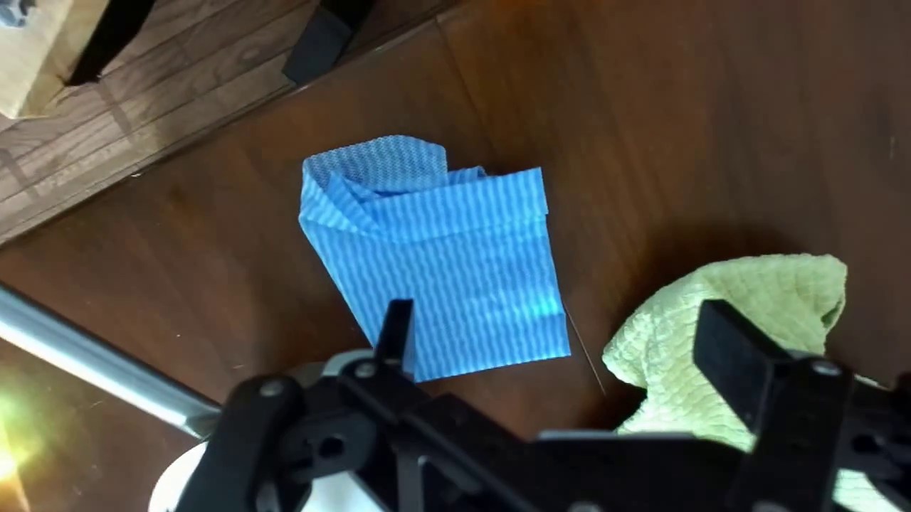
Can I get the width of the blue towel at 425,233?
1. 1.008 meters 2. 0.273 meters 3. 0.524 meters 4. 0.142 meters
4
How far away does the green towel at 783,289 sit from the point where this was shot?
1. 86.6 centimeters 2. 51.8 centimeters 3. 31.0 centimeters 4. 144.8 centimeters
3
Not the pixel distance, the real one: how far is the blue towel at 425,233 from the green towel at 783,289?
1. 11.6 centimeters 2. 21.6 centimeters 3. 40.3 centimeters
2
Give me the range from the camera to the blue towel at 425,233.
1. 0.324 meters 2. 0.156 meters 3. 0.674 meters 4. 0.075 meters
1
